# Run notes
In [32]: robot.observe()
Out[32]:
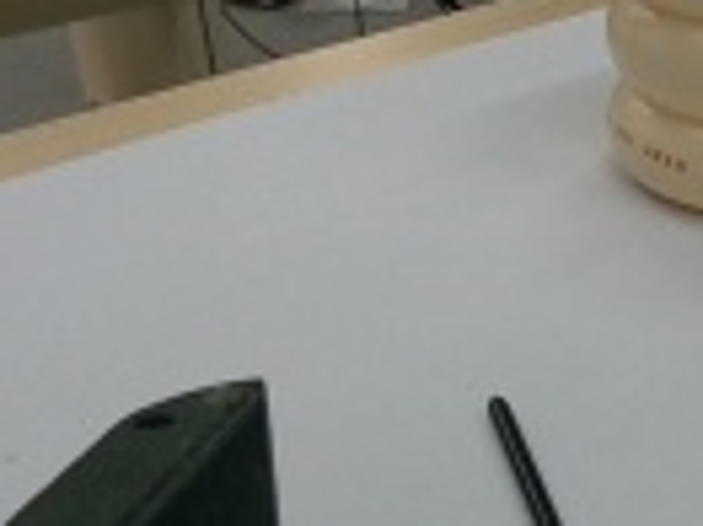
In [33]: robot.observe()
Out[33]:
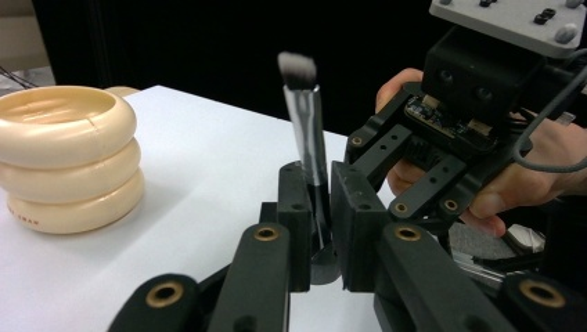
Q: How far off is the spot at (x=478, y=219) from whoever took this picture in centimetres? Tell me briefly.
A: Maybe 15.8 cm.
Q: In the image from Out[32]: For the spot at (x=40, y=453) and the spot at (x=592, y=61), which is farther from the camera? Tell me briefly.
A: Looks like the spot at (x=592, y=61).
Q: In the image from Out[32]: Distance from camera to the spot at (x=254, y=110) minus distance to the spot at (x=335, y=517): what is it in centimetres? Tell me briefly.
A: Roughly 21.9 cm farther from the camera.
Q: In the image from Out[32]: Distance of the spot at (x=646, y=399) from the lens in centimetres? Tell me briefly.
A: That's 29.1 cm.
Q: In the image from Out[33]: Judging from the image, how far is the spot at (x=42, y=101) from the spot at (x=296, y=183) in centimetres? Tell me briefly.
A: Roughly 27.9 cm in a straight line.
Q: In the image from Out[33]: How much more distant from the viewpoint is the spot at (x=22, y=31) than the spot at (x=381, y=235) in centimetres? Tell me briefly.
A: It's 126.2 cm farther away.
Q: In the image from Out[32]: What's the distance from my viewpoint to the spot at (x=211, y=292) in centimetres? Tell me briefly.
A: 36.3 cm or so.
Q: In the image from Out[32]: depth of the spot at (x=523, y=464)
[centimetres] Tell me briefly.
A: Looks like 27.0 cm.
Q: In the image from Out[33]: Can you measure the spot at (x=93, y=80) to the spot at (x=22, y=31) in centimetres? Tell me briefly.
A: Somewhere around 39.6 cm.
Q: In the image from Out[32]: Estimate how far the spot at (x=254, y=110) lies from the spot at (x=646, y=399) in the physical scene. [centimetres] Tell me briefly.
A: approx 24.2 cm
